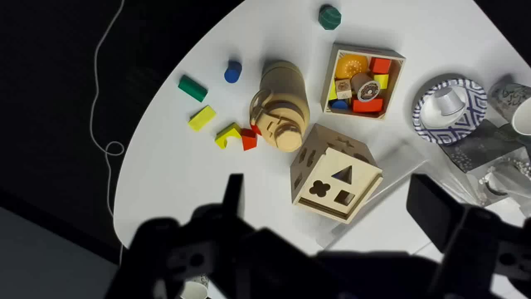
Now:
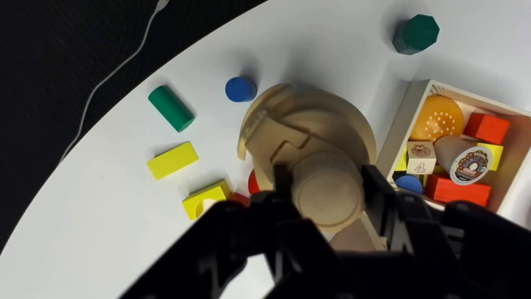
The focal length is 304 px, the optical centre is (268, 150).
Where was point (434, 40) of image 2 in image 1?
[339, 22]
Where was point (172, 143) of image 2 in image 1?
[198, 108]
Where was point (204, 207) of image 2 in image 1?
[227, 141]
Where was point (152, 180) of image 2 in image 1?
[192, 131]
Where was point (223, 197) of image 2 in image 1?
[237, 133]
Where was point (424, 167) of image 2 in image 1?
[346, 94]
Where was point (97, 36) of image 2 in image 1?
[80, 0]
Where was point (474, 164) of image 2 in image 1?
[370, 90]
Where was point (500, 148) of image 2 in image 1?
[387, 75]
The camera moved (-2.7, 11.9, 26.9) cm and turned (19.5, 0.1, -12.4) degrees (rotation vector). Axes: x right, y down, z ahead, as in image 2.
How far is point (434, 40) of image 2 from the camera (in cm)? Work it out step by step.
Same point in image 1: (339, 22)
Lens distortion: small
Without the rotation = (339, 22) rotated by (-19.5, -0.1, 12.4) degrees = (347, 148)
Disparity in y = 148 − 40 = 108 px
Pixels from centre = 148 − 150 = -2 px
Depth = (focal length × move down − pixels from centre × move ahead) / disparity = (304 × 11.9 − (-2) × 26.9) / 108 = (3617.6 − (-53.8)) / 108 = 3671.4 / 108 = 34.0 cm
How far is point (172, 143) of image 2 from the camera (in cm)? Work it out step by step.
Same point in image 1: (198, 108)
Lens distortion: small
Without the rotation = (198, 108) rotated by (-19.5, -0.1, 12.4) degrees = (197, 197)
Disparity in y = 197 − 143 = 54 px
Pixels from centre = 197 − 150 = 47 px
Depth = (focal length × move down − pixels from centre × move ahead) / disparity = (304 × 11.9 − 47 × 26.9) / 54 = (3617.6 − 1264.3) / 54 = 2353.3 / 54 = 43.6 cm
